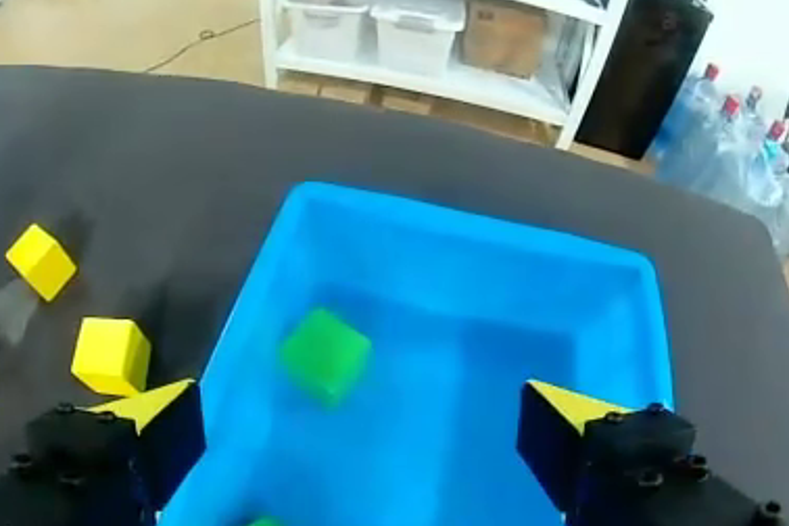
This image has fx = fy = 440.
**From this view, does the green cube seen at (324, 353) appear narrower than 2 cm?
(A) No
(B) Yes**
(A) No

**Toward the yellow cube seen at (40, 259), does the green cube seen at (324, 353) need to move up or down in the image?
(A) up
(B) down**
(A) up

**In the picture, would the yellow cube seen at (40, 259) be moved right or left to get to the green cube seen at (324, 353)?
(A) right
(B) left**
(A) right

